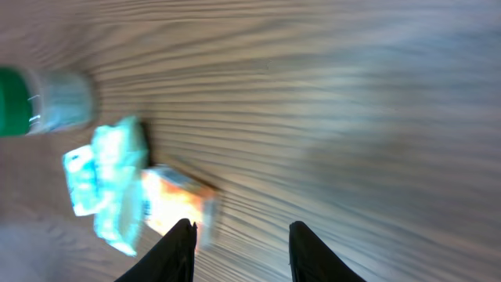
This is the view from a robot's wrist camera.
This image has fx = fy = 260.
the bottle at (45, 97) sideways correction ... 193 millimeters to the left
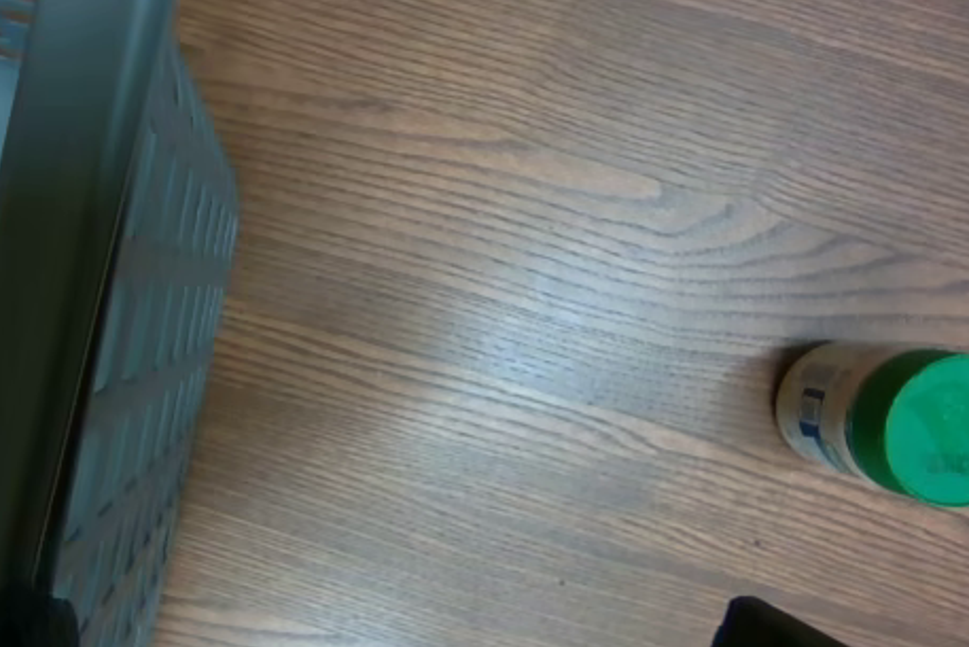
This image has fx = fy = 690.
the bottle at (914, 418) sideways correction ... 221 millimeters to the right
